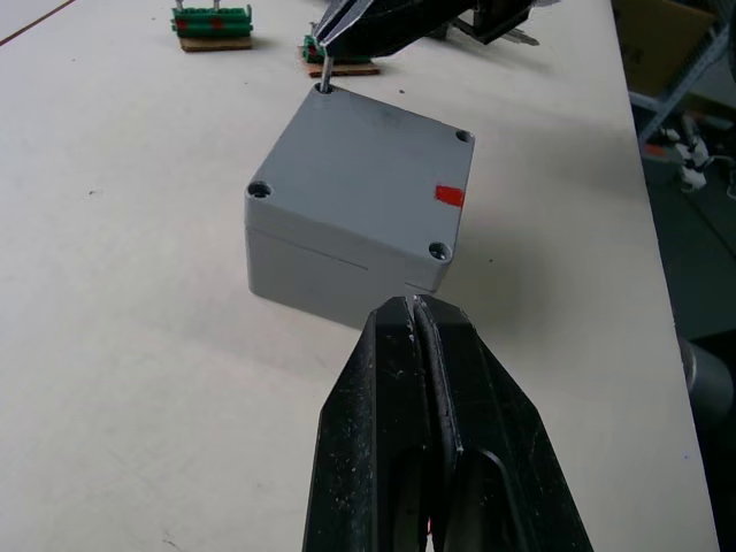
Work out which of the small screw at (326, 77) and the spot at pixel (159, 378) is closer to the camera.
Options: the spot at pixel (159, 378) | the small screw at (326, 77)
the spot at pixel (159, 378)

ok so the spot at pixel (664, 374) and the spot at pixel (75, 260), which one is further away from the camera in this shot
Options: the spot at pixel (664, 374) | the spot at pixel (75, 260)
the spot at pixel (664, 374)

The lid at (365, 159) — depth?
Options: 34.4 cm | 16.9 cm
16.9 cm

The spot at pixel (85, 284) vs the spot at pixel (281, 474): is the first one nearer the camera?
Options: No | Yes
No

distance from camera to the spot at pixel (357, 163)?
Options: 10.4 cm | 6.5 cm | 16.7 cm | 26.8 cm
16.7 cm

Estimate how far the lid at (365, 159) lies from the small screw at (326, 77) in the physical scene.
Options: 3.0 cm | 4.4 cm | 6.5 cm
4.4 cm

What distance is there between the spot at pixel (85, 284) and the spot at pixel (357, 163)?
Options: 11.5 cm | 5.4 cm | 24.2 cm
11.5 cm

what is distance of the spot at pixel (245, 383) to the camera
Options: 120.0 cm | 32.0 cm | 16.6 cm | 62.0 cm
16.6 cm

